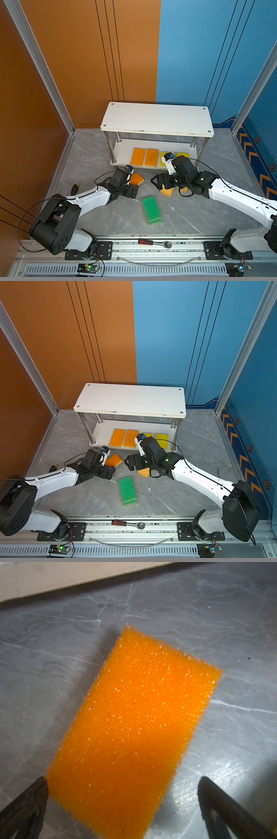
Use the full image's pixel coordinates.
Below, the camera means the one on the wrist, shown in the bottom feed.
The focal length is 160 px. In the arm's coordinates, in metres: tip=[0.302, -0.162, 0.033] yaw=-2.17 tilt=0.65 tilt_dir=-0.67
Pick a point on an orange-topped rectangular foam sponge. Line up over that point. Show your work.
Orange-topped rectangular foam sponge: pixel (133, 730)
Spot straight below the gripper: (120, 776)
Error right in the image ≈ 0.006 m
Error up in the image ≈ 0.032 m
Image right, in the arm's axes = (cos(yaw), sin(yaw)) = (cos(-2.17), sin(-2.17)) = (-0.564, -0.826)
Image up, in the arm's axes = (-sin(yaw), cos(yaw)) = (0.826, -0.564)
Move = error right × image right + error up × image up = 0.006 × (-0.564, -0.826) + 0.032 × (0.826, -0.564) = (0.023, -0.023) m
New position = tip + move = (0.302, -0.162) + (0.023, -0.023) = (0.325, -0.185) m
Distance to move = √(0.023² + (-0.023)²) = 0.033 m
Lined up before moving (within 0.02 m)? 0.033 ≥ 0.02, so no
